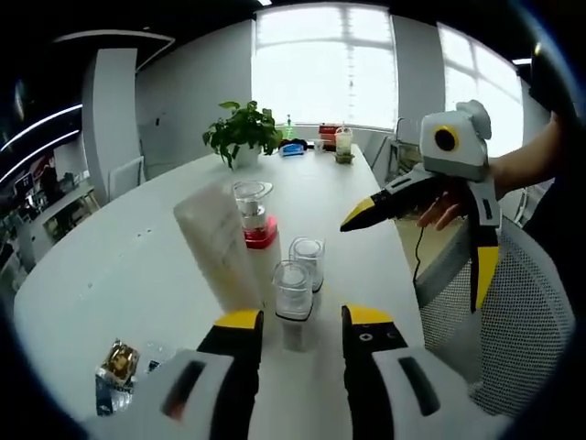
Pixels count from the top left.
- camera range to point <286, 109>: 2.132 m
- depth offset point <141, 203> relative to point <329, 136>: -0.687 m
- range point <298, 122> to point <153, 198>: 2.022 m
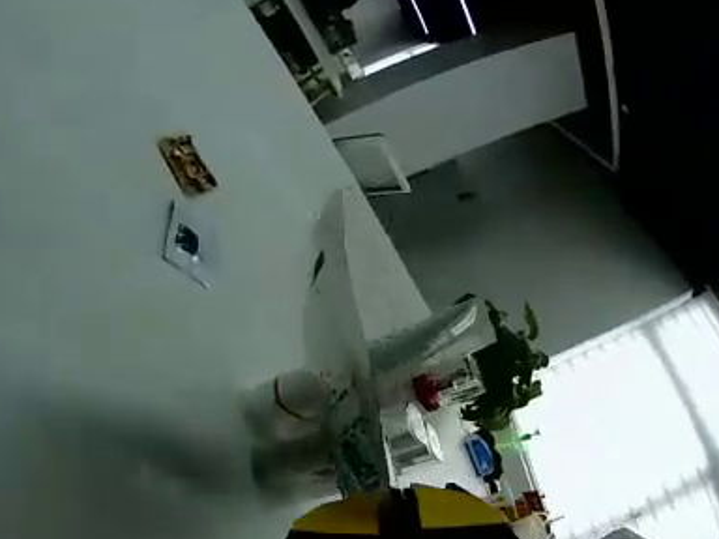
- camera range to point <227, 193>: 0.402 m
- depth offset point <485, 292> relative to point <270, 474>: 2.666 m
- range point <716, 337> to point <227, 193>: 3.028 m
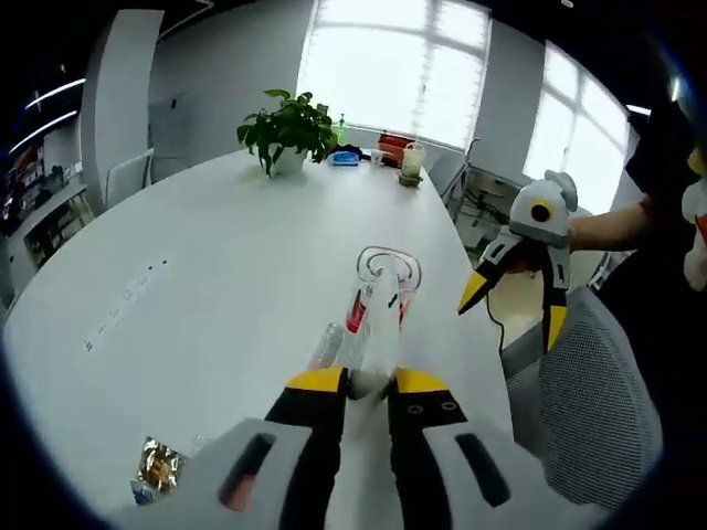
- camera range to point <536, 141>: 1.683 m
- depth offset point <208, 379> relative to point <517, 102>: -1.297 m
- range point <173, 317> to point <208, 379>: 0.118 m
